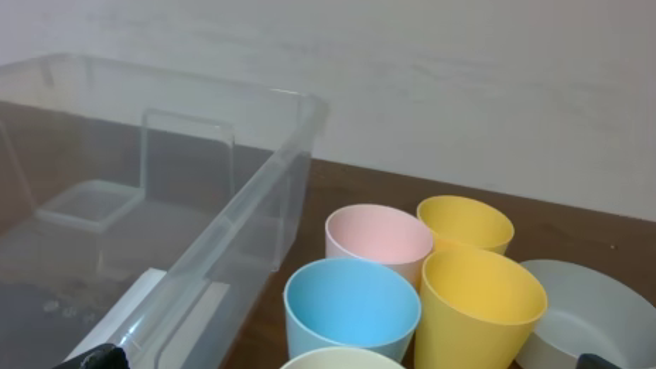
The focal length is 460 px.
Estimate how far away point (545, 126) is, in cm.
55.3
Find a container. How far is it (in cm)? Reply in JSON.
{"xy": [101, 185], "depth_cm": 47.9}
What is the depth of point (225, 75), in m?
0.595
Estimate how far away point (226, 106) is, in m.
0.414
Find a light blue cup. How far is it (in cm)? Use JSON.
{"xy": [352, 301], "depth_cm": 29.6}
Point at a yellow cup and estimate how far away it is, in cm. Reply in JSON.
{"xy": [481, 293], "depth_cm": 32.2}
